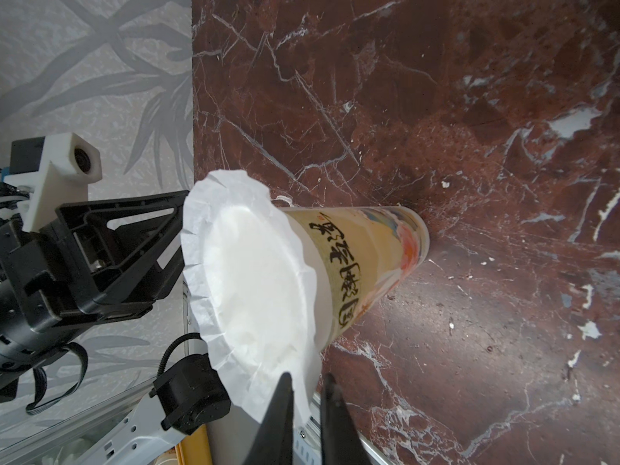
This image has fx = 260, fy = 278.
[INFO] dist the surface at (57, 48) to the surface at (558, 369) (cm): 70.8
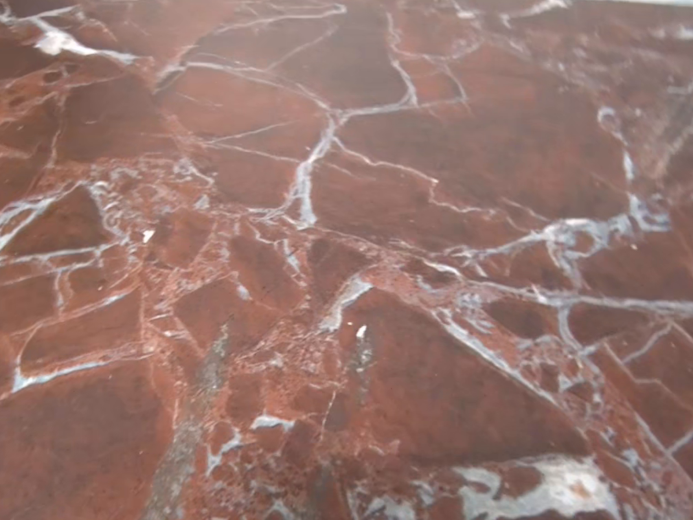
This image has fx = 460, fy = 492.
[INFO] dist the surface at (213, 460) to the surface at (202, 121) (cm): 17.3
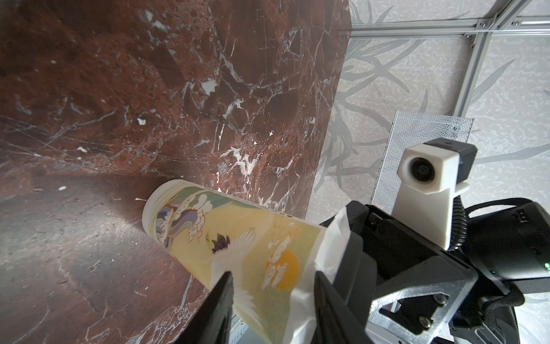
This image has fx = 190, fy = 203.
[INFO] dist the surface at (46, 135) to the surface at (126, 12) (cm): 9.0
